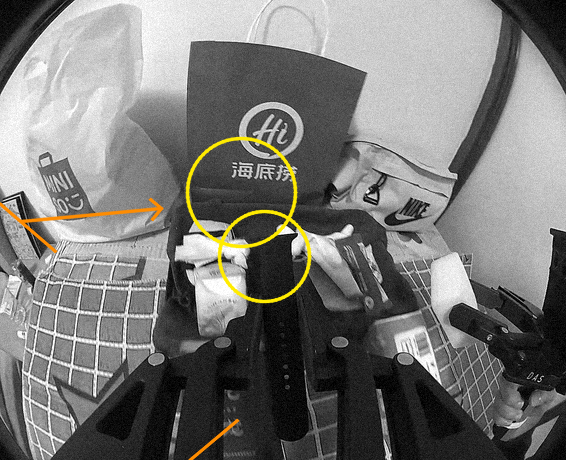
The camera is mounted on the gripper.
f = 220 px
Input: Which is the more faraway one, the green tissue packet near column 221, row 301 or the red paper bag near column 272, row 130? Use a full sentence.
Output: In this photo, of the green tissue packet near column 221, row 301 and the red paper bag near column 272, row 130, the more distant one is the red paper bag.
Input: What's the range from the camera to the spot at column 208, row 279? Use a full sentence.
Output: The spot at column 208, row 279 appears at a camera distance of 20.7 centimetres.
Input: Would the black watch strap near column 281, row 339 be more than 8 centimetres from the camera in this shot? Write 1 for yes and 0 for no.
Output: 1
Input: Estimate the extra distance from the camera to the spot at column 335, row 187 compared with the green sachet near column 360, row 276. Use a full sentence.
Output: The range offset of the spot at column 335, row 187 beyond the green sachet near column 360, row 276 is 8.4 centimetres.
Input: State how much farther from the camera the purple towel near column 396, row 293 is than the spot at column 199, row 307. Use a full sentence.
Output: The difference in camera distance, the purple towel near column 396, row 293 minus the spot at column 199, row 307, is 9.1 centimetres.
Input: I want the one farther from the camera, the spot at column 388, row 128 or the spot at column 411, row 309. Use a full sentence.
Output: Of the spot at column 388, row 128 and the spot at column 411, row 309, the more distant from the viewpoint is the spot at column 388, row 128.
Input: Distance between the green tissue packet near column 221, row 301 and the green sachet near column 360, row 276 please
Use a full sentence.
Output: A straight line from the green tissue packet near column 221, row 301 to the green sachet near column 360, row 276 would be 19.2 centimetres long.
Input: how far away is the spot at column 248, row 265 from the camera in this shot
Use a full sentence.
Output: The camera sees the spot at column 248, row 265 at a depth of 24.0 centimetres.
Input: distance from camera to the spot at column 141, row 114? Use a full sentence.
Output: Looking through the camera, the spot at column 141, row 114 is about 27.1 centimetres away.
